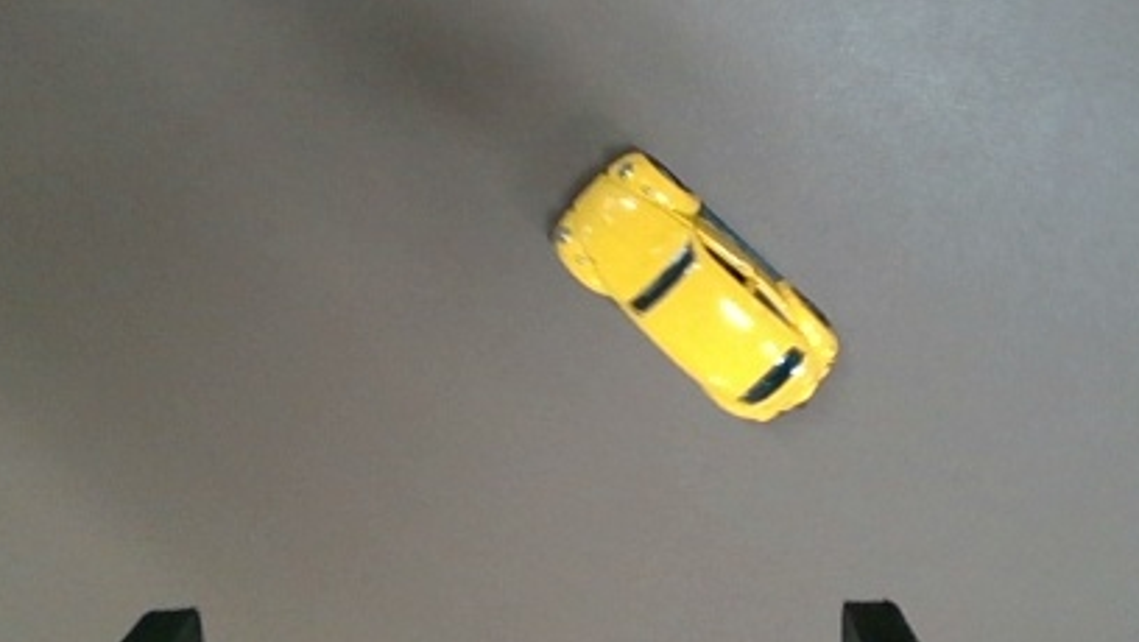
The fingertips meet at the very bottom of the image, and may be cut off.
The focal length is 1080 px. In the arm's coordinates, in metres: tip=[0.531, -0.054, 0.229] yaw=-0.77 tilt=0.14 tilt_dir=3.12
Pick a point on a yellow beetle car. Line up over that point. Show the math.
Yellow beetle car: at (637, 235)
Where the gripper would land: (622, 277)
Gap right in the picture ≈ 0.004 m
Gap up in the picture ≈ 0.014 m
Picture right, in the arm's axes = (cos(yaw), sin(yaw)) = (cos(-0.77), sin(-0.77)) = (0.718, -0.696)
Picture up, in the arm's axes = (-sin(yaw), cos(yaw)) = (0.696, 0.718)
Move = gap right · picture right + gap up · picture up = 0.004 · (0.718, -0.696) + 0.014 · (0.696, 0.718) = (0.013, 0.007) m
New position = tip + move = (0.531, -0.054) + (0.013, 0.007) = (0.544, -0.047) m
Length of the move = √(0.013² + 0.007²) = 0.015 m
Lined up before the move (within 0.02 m)? 0.015 < 0.02, so yes
